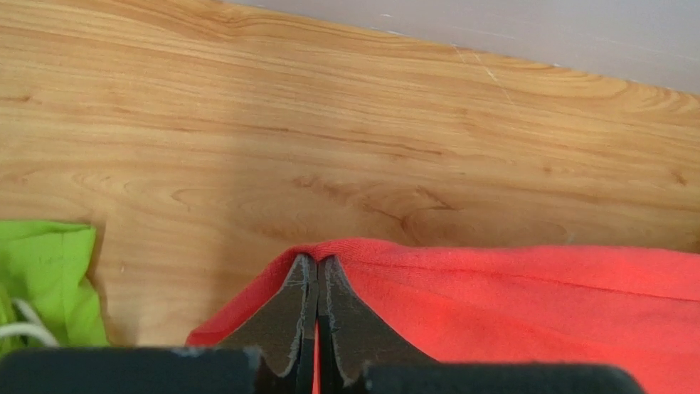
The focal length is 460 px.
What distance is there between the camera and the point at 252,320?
0.091 meters

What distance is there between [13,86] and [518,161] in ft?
1.248

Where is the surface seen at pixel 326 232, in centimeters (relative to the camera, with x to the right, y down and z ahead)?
(-1.8, 2.6, 33.7)

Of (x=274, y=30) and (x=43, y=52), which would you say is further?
(x=274, y=30)

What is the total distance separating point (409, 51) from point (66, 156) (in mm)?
268

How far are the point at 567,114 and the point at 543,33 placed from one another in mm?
83

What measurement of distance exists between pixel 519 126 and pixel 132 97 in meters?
0.310

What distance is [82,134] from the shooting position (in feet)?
0.966

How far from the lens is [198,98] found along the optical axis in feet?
1.059

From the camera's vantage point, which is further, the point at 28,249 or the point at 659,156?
the point at 659,156

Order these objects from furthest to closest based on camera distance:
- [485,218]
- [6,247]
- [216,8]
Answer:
[485,218] → [216,8] → [6,247]

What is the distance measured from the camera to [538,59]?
422 millimetres

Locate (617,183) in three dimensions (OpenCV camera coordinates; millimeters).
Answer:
(240, -12, 431)

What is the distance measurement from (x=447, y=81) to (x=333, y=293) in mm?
318

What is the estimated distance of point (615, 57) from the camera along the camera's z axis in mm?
413

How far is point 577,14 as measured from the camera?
351 millimetres

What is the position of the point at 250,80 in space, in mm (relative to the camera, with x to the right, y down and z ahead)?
(-73, -86, 337)

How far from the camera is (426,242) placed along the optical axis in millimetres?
361

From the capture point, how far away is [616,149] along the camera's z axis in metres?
0.437

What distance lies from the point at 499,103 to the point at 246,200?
23.2 centimetres

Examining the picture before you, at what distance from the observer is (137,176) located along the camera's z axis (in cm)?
30.1

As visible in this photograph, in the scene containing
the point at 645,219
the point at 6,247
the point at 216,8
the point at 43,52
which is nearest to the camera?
the point at 6,247

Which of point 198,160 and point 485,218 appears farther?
point 485,218
